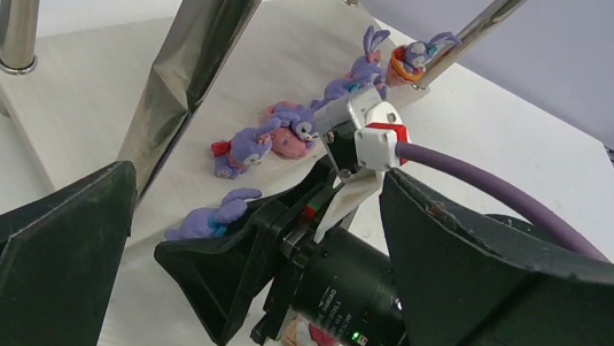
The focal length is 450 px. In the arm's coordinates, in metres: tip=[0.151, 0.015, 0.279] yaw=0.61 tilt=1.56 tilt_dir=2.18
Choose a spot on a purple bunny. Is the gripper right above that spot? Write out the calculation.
Purple bunny: pixel (203, 222)
Where the gripper would land: (105, 342)
Gap right in the image ≈ 0.030 m
Gap up in the image ≈ 0.056 m
Image right, in the arm's axes = (cos(yaw), sin(yaw)) = (cos(0.61), sin(0.61)) = (0.820, 0.573)
Image up, in the arm's axes = (-sin(yaw), cos(yaw)) = (-0.573, 0.820)
Move = gap right · image right + gap up · image up = 0.030 · (0.820, 0.573) + 0.056 · (-0.573, 0.820) = (-0.007, 0.063) m
Goal = tip + move = (0.151, 0.015) + (-0.007, 0.063) = (0.144, 0.078) m
Length of the move = √((-0.007)² + 0.063²) = 0.063 m
Lined up (within 0.02 m)? 0.063 ≥ 0.02, so no
